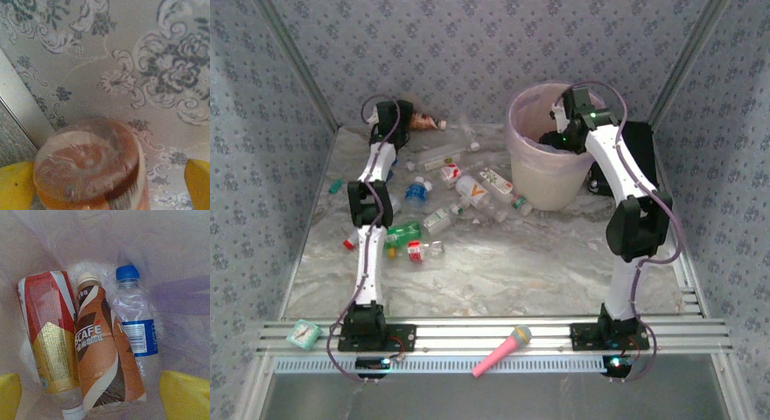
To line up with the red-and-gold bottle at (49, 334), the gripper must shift left.
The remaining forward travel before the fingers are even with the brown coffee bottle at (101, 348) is 5.5 cm.
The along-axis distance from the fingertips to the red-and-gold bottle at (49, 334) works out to 10.9 cm.
